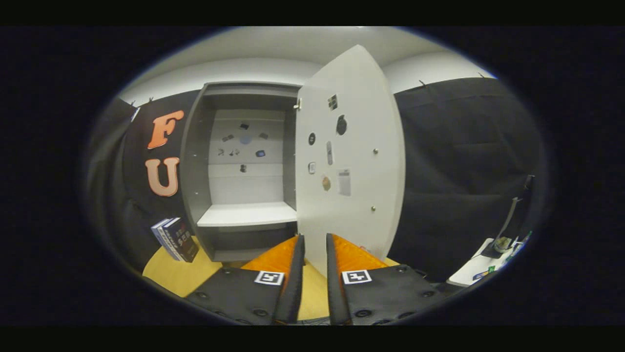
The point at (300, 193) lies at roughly 499 mm from the camera.
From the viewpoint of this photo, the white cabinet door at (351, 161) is 277 mm away.
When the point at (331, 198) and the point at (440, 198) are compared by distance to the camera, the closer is the point at (331, 198).
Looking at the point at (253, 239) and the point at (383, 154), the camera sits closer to the point at (383, 154).
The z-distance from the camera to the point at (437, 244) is 763 mm.
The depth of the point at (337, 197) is 323 mm.
